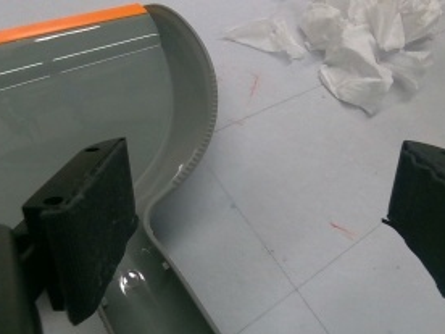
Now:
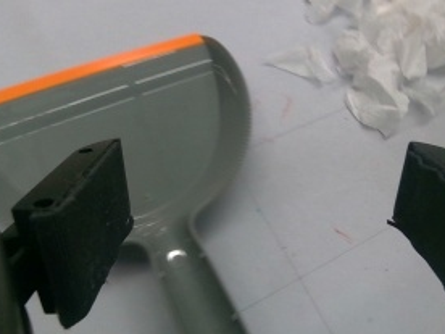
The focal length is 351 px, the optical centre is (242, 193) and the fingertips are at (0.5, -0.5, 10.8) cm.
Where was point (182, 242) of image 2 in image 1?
[136, 255]
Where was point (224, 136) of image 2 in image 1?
[182, 118]
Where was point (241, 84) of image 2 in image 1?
[201, 59]
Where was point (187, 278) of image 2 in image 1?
[146, 301]
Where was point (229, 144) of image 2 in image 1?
[189, 127]
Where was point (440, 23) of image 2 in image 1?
out of view
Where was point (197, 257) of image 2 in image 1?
[160, 269]
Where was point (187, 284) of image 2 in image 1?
[147, 311]
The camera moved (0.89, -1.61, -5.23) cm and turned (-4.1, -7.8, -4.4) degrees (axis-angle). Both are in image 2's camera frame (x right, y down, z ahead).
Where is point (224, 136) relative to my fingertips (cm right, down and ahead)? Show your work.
Match in image 1: (182, 118)
Lens distortion: small
Without the rotation = (182, 118) rotated by (4.1, 7.8, 4.4) degrees = (237, 90)
Parallax in y = 90 − 136 = -46 px
Pixels from centre = 90 − 193 = -103 px
Depth = (focal length × move down − pixels from centre × move ahead) / parallax = (351 × (-1.61) − (-103) × (-5.23)) / (-46) = (-565.11 − 538.69) / (-46) = -1103.8 / (-46) = 24.0 cm
Right of the camera = (x − centre x) × depth / focal length = (224 − 242) × 24.0 / 351 = -1.2 cm
Down from the camera = (y − centre y) × depth / focal length = (136 − 193) × 24.0 / 351 = -3.9 cm
From the fingertips = (right, down, depth) − fingertips = (-1.2, -3.9, 24.0) − (0.5, -0.5, 10.8) = (-1.7, -3.4, 13.2) cm
Is that point where the fingertips would close? no
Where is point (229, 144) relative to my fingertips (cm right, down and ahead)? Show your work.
Match in image 1: (189, 127)
Lens distortion: small
Without the rotation = (189, 127) rotated by (4.1, 7.8, 4.4) degrees = (243, 99)
Parallax in y = 99 − 144 = -45 px
Pixels from centre = 99 − 193 = -94 px
Depth = (focal length × move down − pixels from centre × move ahead) / parallax = (351 × (-1.61) − (-94) × (-5.23)) / (-45) = (-565.11 − 491.62) / (-45) = -1056.73 / (-45) = 23.5 cm
Right of the camera = (x − centre x) × depth / focal length = (229 − 242) × 23.5 / 351 = -0.9 cm
Down from the camera = (y − centre y) × depth / focal length = (144 − 193) × 23.5 / 351 = -3.3 cm
From the fingertips = (right, down, depth) − fingertips = (-0.9, -3.3, 23.5) − (0.5, -0.5, 10.8) = (-1.4, -2.8, 12.7) cm
Is that point where the fingertips would close? no
